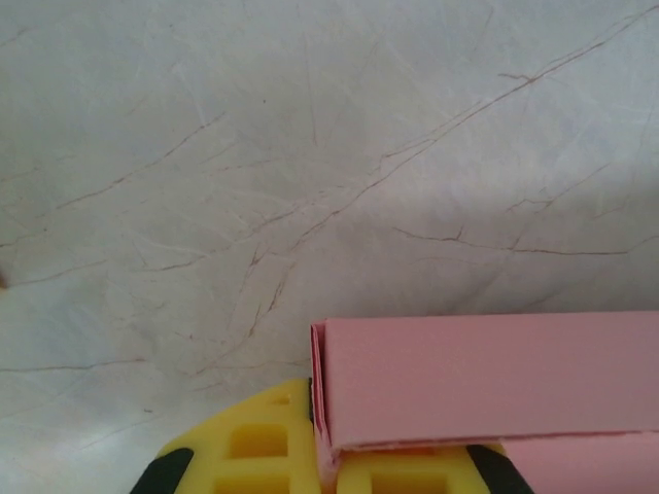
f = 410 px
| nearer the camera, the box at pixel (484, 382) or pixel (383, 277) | The box at pixel (484, 382) |
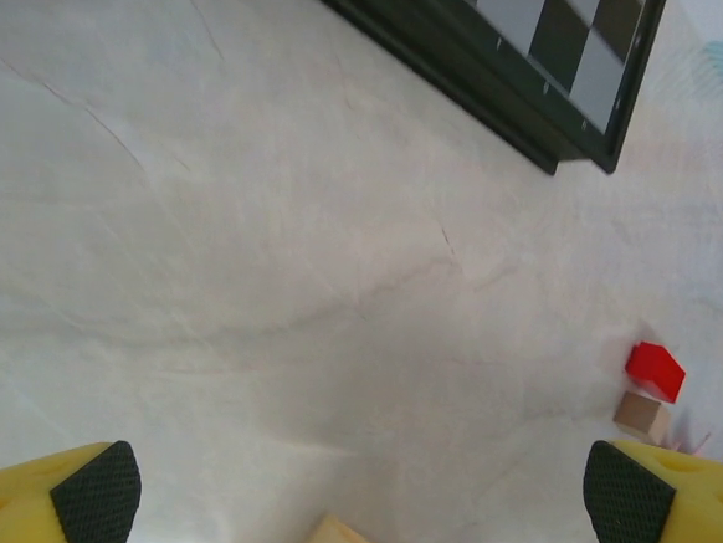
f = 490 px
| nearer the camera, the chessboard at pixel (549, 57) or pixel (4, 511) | Pixel (4, 511) |
